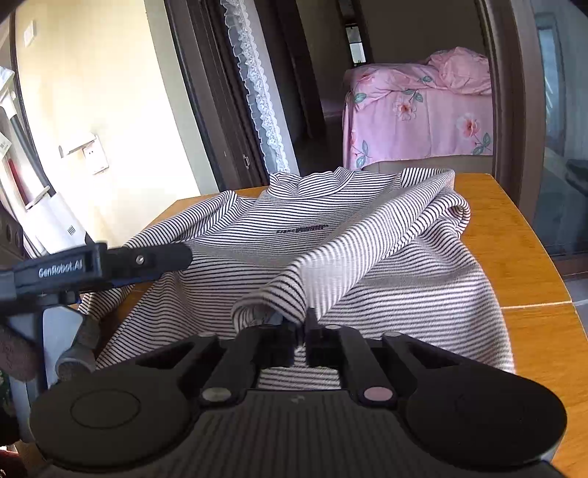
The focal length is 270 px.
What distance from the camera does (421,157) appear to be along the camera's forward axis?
3.662 ft

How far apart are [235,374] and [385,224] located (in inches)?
6.79

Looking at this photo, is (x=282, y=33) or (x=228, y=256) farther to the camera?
(x=282, y=33)

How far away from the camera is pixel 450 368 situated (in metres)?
0.062

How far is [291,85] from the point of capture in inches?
106.11

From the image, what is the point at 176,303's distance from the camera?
218 mm

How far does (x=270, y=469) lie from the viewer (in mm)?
36

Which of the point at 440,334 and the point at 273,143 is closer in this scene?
the point at 440,334

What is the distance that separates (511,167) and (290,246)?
0.673m

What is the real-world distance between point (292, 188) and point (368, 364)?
318 millimetres

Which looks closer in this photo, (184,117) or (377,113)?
(184,117)

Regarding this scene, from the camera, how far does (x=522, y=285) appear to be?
0.184 m

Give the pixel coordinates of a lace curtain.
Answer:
(257,92)

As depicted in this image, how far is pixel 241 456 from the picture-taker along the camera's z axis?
0.126 feet

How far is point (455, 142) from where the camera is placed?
102.8 centimetres

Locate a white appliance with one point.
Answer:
(52, 221)

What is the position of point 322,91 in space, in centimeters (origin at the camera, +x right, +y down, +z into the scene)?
(34.9, -219.3, 336.5)

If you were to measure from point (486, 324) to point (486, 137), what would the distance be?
1.244 m

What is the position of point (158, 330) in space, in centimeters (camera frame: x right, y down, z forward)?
(-11.2, 6.5, 19.6)
